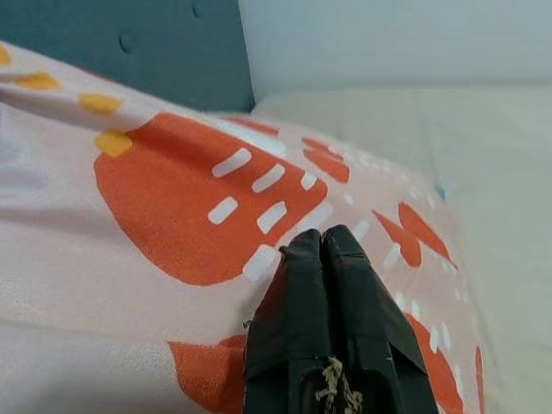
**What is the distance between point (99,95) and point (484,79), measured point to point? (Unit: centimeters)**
90

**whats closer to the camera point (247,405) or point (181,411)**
point (247,405)

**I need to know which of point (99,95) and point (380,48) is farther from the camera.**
point (380,48)

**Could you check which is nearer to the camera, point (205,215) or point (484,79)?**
point (205,215)

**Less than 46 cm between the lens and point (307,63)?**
Nope.

